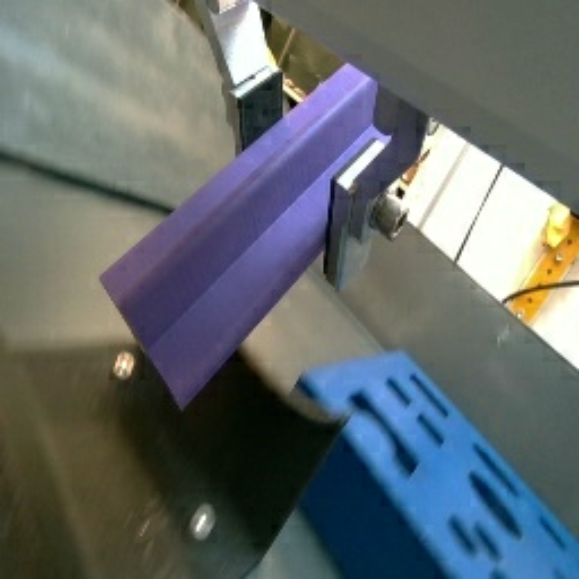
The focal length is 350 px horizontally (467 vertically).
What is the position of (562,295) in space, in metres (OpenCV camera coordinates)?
(0.408, 0.006, 0.512)

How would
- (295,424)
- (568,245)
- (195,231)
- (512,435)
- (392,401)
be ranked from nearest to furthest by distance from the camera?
1. (195,231)
2. (295,424)
3. (392,401)
4. (512,435)
5. (568,245)

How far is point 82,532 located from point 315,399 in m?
0.125

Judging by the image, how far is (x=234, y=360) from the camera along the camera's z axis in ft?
0.584

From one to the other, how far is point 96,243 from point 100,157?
9.4cm

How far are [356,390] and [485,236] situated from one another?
456 mm

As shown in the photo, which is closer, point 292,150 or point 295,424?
point 292,150

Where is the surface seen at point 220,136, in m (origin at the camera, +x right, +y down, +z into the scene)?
(-0.087, -0.160, 0.492)

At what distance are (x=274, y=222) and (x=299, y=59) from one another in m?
3.797

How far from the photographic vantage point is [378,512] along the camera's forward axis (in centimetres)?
18.6

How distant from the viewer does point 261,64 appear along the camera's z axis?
0.439 ft

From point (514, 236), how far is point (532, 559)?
0.436 m

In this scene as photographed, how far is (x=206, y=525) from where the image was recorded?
0.500ft

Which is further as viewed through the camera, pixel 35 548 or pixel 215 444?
pixel 215 444

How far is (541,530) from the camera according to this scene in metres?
0.279

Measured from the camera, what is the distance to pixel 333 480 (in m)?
0.201

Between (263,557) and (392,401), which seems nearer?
(263,557)

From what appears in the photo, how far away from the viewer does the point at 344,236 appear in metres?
0.118

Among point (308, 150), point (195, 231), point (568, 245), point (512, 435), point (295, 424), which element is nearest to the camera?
point (195, 231)

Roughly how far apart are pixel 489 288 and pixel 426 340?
13.1 centimetres

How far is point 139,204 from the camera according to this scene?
0.373 metres

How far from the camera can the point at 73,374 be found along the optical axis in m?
0.171

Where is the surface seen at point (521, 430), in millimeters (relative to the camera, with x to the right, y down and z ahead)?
(318, 141, 466)
